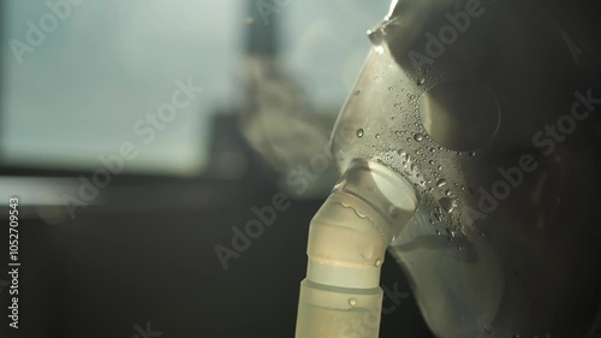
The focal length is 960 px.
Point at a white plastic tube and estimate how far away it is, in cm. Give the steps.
Location: (351, 253)
Edge pixels: (323, 337), (380, 165)
Span in pixels = √((380 − 323)² + (337 − 165)²) = 181 px
Real span ≈ 5.2 cm
Distance = focal length × real span / span in pixels = 960 × 5.2 / 181 = 27.6 cm
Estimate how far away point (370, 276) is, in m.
0.278
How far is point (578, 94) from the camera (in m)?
0.273
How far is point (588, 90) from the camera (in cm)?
27.3
